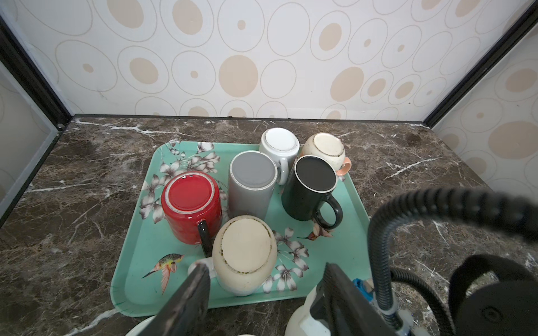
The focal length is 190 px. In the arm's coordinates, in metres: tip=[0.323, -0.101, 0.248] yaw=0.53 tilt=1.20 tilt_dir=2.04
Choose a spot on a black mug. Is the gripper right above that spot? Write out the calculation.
Black mug: at (311, 184)
Where the gripper would land: (238, 323)
Offset right in the image ≈ 0.102 m
Offset up in the image ≈ 0.165 m
Image right, in the arm's axes = (cos(yaw), sin(yaw)) = (cos(0.53), sin(0.53)) = (0.863, 0.506)
Image up, in the arm's axes = (-sin(yaw), cos(yaw)) = (-0.506, 0.863)
Move = offset right · image right + offset up · image up = 0.102 · (0.863, 0.506) + 0.165 · (-0.506, 0.863) = (0.005, 0.194) m
New position = tip + move = (0.323, -0.101) + (0.005, 0.194) = (0.328, 0.093) m
Length of the move = √(0.005² + 0.194²) = 0.194 m
Lined up (within 0.02 m)? 0.194 ≥ 0.02, so no
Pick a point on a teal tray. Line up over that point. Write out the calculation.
Teal tray: at (139, 298)
Where the gripper would land: (238, 323)
Offset right in the image ≈ -0.143 m
Offset up in the image ≈ 0.026 m
Image right, in the arm's axes = (cos(yaw), sin(yaw)) = (cos(0.53), sin(0.53)) = (0.863, 0.506)
Image up, in the arm's axes = (-sin(yaw), cos(yaw)) = (-0.506, 0.863)
Move = offset right · image right + offset up · image up = -0.143 · (0.863, 0.506) + 0.026 · (-0.506, 0.863) = (-0.137, -0.050) m
New position = tip + move = (0.323, -0.101) + (-0.137, -0.050) = (0.186, -0.151) m
Length of the move = √((-0.137)² + (-0.050)²) = 0.146 m
Lined up before moving (within 0.02 m)? 0.146 ≥ 0.02, so no
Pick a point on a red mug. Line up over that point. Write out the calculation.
Red mug: at (191, 195)
Where the gripper would land: (238, 323)
Offset right in the image ≈ -0.086 m
Offset up in the image ≈ 0.135 m
Image right, in the arm's axes = (cos(yaw), sin(yaw)) = (cos(0.53), sin(0.53)) = (0.863, 0.506)
Image up, in the arm's axes = (-sin(yaw), cos(yaw)) = (-0.506, 0.863)
Move = offset right · image right + offset up · image up = -0.086 · (0.863, 0.506) + 0.135 · (-0.506, 0.863) = (-0.143, 0.073) m
New position = tip + move = (0.323, -0.101) + (-0.143, 0.073) = (0.180, -0.028) m
Length of the move = √((-0.143)² + 0.073²) = 0.161 m
Lined up before moving (within 0.02 m)? 0.161 ≥ 0.02, so no
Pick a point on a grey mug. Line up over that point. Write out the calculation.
Grey mug: at (253, 173)
Where the gripper would land: (238, 323)
Offset right in the image ≈ 0.001 m
Offset up in the image ≈ 0.163 m
Image right, in the arm's axes = (cos(yaw), sin(yaw)) = (cos(0.53), sin(0.53)) = (0.863, 0.506)
Image up, in the arm's axes = (-sin(yaw), cos(yaw)) = (-0.506, 0.863)
Move = offset right · image right + offset up · image up = 0.001 · (0.863, 0.506) + 0.163 · (-0.506, 0.863) = (-0.082, 0.141) m
New position = tip + move = (0.323, -0.101) + (-0.082, 0.141) = (0.241, 0.040) m
Length of the move = √((-0.082)² + 0.141²) = 0.163 m
Lined up before moving (within 0.02 m)? 0.163 ≥ 0.02, so no
